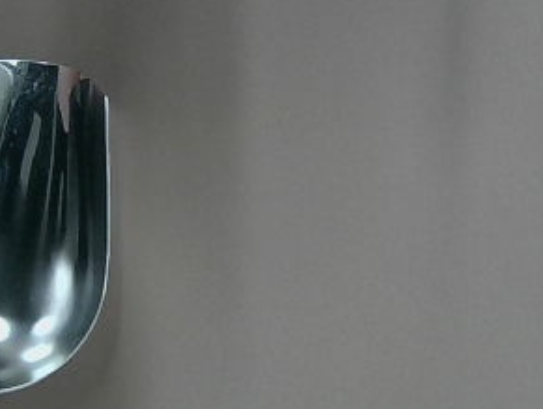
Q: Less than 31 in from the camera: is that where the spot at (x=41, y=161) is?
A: yes
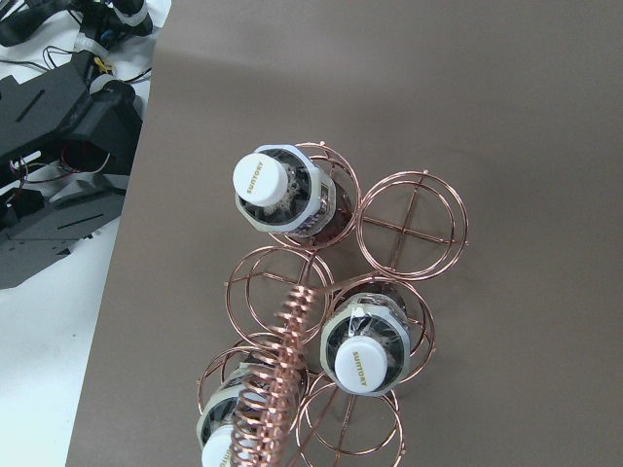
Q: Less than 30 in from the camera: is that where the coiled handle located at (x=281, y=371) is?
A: yes
